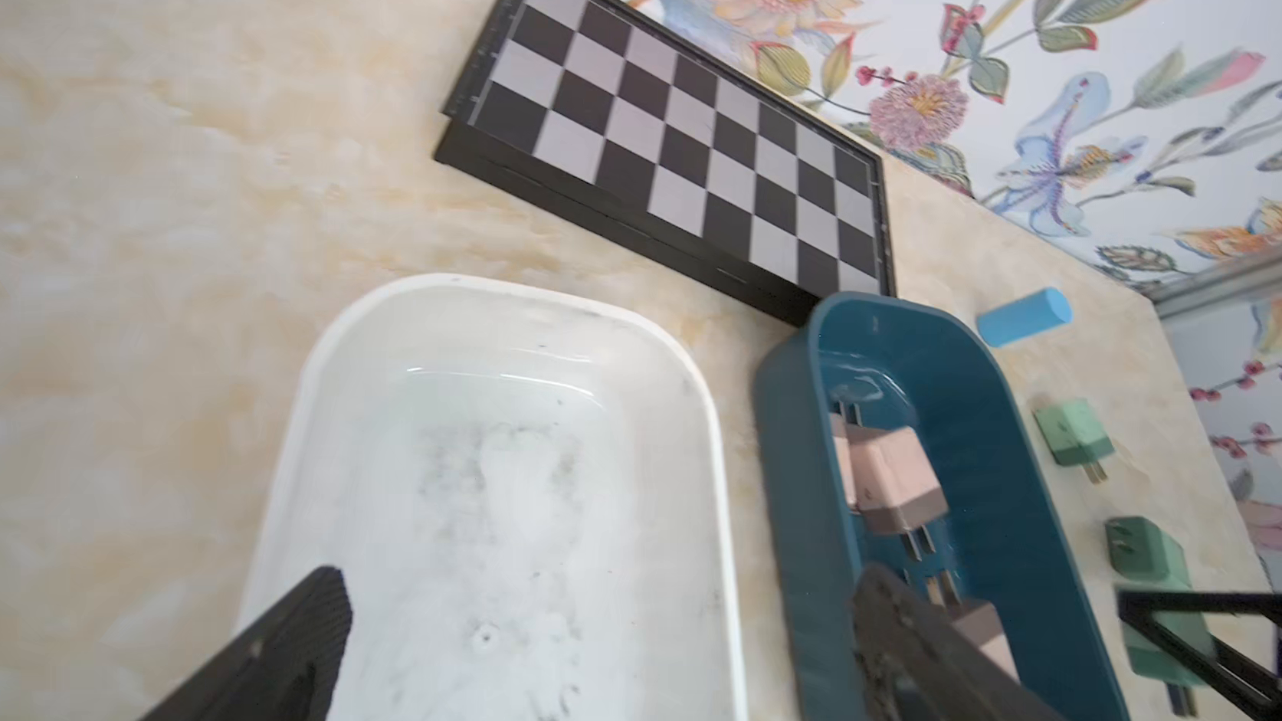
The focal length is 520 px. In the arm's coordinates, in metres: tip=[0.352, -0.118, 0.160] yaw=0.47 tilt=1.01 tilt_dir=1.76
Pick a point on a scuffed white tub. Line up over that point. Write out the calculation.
Scuffed white tub: at (504, 477)
Where the gripper would land: (460, 594)
Error right in the picture: about 0.015 m
Error up in the picture: about 0.046 m
Picture right, in the arm's axes = (cos(yaw), sin(yaw)) = (cos(0.47), sin(0.47)) = (0.892, 0.453)
Picture up, in the arm's axes = (-sin(yaw), cos(yaw)) = (-0.453, 0.892)
Move = error right * picture right + error up * picture up = 0.015 * (0.892, 0.453) + 0.046 * (-0.453, 0.892) = (-0.007, 0.048) m
Goal = tip + move = (0.352, -0.118) + (-0.007, 0.048) = (0.345, -0.070) m
Distance to move = sqrt((-0.007)^2 + 0.048^2) = 0.049 m
Lined up before moving (within 0.02 m)? 0.049 >= 0.02, so no
